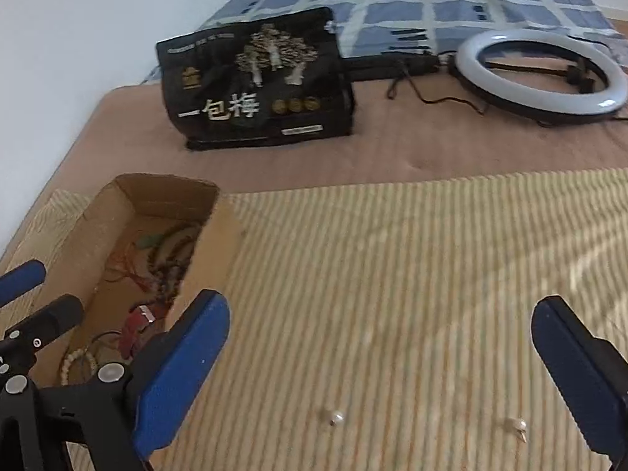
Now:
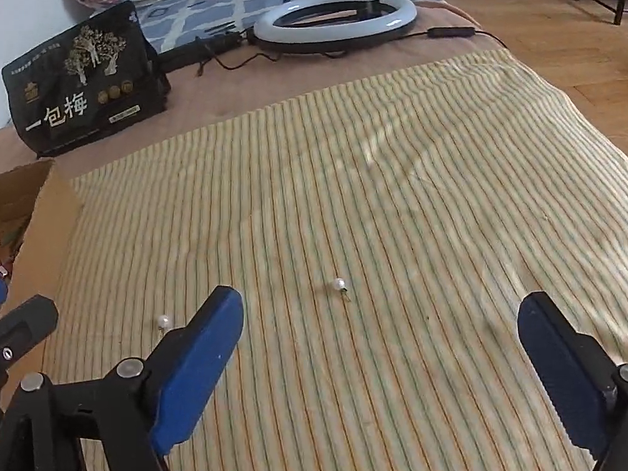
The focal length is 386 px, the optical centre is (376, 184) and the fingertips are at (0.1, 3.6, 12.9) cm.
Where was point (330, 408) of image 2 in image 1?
out of view
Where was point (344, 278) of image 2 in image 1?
[526, 419]
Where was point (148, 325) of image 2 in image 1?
[316, 414]
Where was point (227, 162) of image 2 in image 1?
[426, 243]
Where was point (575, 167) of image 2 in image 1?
out of view
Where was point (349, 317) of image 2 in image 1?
[519, 456]
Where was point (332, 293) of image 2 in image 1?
[511, 430]
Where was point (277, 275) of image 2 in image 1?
[464, 399]
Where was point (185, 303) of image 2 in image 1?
[363, 403]
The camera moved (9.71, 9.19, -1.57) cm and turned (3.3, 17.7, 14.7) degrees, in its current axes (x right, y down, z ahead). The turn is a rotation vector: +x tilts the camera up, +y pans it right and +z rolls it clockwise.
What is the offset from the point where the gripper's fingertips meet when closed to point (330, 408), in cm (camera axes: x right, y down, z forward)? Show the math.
In image 1: out of view, so can't triangulate
Estimated depth: about 19.3 cm
Right of the camera: about -2.6 cm
Down from the camera: about 12.9 cm
From the fingertips = (right, down, depth) - fingertips = (-2.6, 12.9, 19.3) - (0.1, 3.6, 12.9) = (-2.7, 9.3, 6.4) cm
Between the fingers? no
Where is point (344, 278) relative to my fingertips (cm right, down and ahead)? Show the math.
In image 1: (526, 419)
Lens distortion: too large to triangulate
Estimated depth: about 25.7 cm
Right of the camera: about -2.2 cm
Down from the camera: about 6.4 cm
From the fingertips = (right, down, depth) - fingertips = (-2.2, 6.4, 25.7) - (0.1, 3.6, 12.9) = (-2.3, 2.8, 12.8) cm
Between the fingers? no
